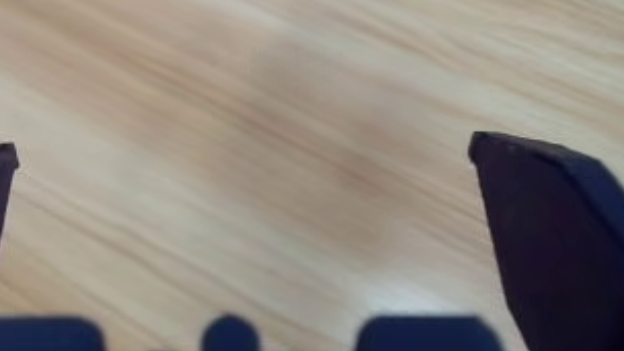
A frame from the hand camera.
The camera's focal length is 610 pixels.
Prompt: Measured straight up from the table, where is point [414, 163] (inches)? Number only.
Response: 0.0

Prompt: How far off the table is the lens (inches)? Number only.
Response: 11.2

